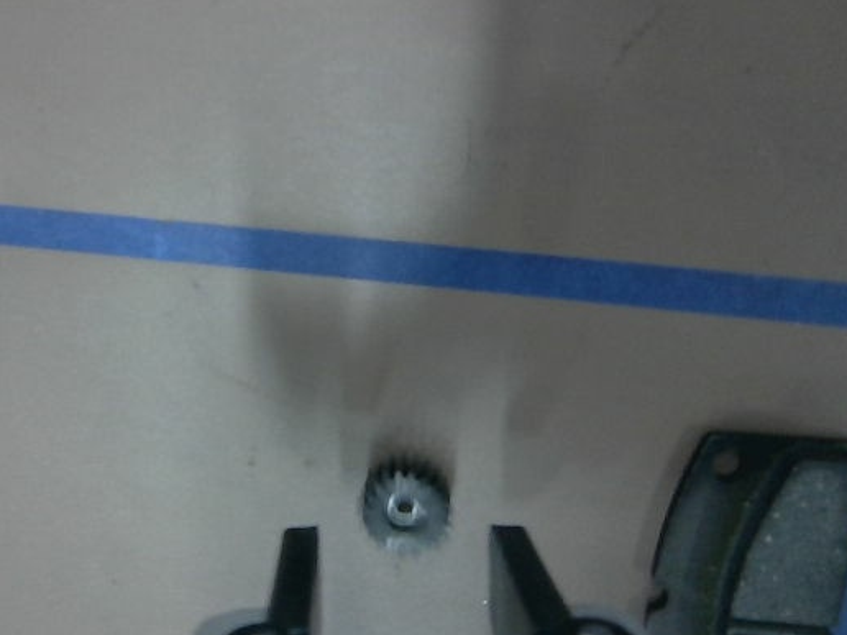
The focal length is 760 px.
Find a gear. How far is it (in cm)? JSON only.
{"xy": [407, 493], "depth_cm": 18.9}
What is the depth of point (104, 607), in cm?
21.4
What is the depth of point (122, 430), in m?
0.197
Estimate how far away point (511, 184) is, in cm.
16.7
